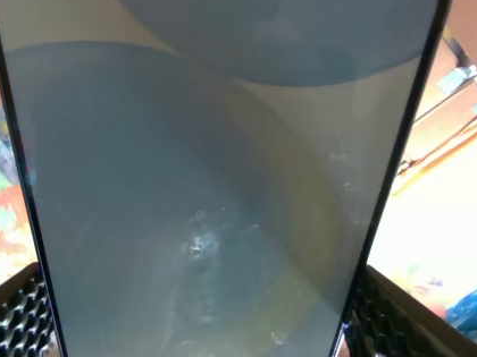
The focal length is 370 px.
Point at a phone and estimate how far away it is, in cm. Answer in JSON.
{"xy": [212, 71], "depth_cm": 6.8}
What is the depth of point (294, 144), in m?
0.074
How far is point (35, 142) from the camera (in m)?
0.074
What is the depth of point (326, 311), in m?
0.093
